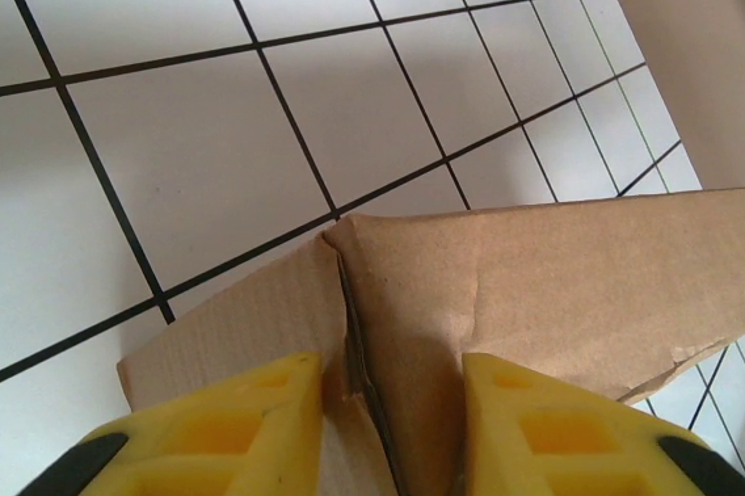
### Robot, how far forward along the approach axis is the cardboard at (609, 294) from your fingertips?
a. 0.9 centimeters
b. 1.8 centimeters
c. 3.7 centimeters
c

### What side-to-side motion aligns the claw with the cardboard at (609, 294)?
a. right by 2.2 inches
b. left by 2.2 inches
a

